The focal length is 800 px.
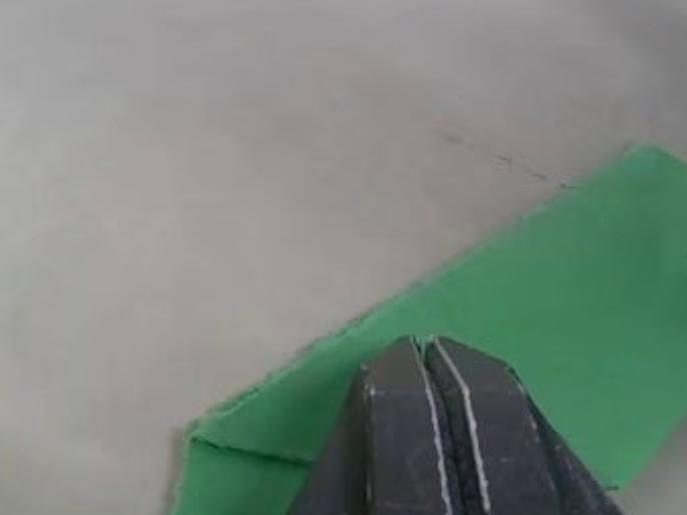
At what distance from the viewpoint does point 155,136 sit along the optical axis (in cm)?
12.0

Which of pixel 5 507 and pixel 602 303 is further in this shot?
pixel 602 303

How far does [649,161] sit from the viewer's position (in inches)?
5.91

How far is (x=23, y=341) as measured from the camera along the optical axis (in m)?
0.093

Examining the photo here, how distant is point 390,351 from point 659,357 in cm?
4.8

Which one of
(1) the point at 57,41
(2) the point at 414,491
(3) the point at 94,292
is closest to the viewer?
(2) the point at 414,491

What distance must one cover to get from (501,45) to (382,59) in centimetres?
3.0

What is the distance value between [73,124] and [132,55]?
19mm

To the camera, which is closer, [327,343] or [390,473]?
[390,473]

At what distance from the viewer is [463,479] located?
0.213 ft

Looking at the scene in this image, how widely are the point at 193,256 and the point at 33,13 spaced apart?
0.055 meters

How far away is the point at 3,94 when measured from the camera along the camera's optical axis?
0.387ft

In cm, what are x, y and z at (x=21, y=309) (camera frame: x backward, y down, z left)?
(-9.6, 0.6, 3.8)

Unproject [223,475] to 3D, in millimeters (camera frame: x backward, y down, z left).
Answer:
(-88, 24, 13)

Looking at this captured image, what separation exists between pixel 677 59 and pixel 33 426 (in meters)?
0.161

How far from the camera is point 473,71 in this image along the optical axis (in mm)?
156

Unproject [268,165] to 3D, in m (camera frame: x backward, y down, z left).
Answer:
(-0.123, -0.014, 0.011)

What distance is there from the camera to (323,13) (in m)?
0.154

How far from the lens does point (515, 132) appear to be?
147 millimetres

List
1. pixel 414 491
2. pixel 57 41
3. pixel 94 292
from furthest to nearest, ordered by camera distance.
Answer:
pixel 57 41
pixel 94 292
pixel 414 491

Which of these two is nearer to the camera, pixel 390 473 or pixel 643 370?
pixel 390 473

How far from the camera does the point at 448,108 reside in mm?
146

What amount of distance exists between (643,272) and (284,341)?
0.063m
